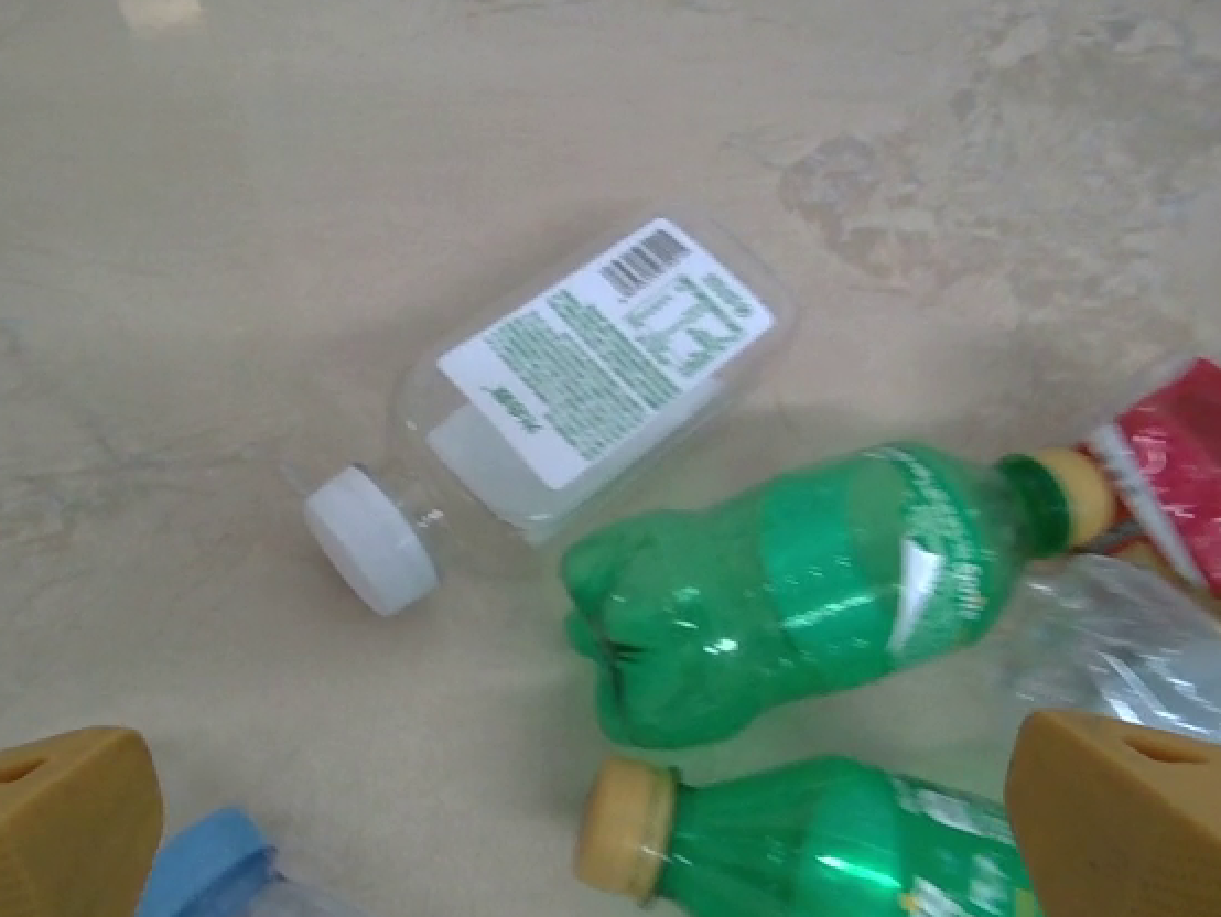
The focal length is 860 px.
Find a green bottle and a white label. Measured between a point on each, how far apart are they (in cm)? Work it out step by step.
Green bottle: pixel (856, 567), depth ≈ 21.2 cm
White label: pixel (635, 327), depth ≈ 25.9 cm
Offset across the image ≈ 8.3 cm
Depth offset = 25.9 − 21.2 = 4.7 cm
Distance = √(offset across the image² + depth offset²) = √(8.3² + 4.7²) = 9.5 cm
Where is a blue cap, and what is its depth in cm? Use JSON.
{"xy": [210, 871], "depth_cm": 18.4}
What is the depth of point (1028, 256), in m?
0.35
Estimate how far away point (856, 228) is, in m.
0.34
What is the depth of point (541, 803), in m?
0.23
